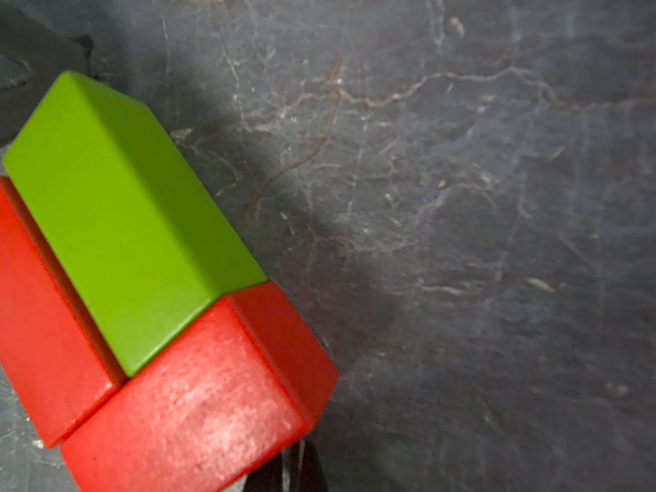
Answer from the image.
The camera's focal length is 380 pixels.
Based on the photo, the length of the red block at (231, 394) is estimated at 2.5 inches.
